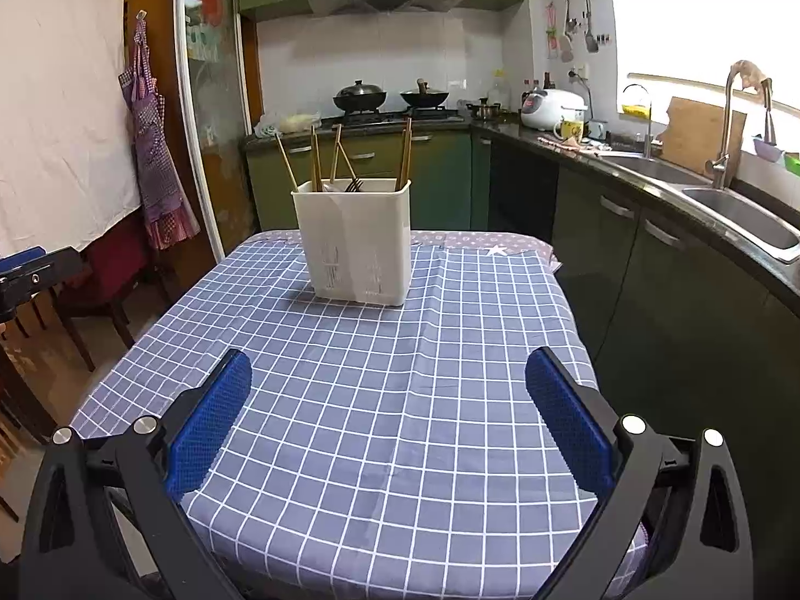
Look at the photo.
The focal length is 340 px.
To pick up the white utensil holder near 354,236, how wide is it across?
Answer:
around 0.141 metres
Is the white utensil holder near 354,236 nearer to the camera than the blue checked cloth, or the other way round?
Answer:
the blue checked cloth
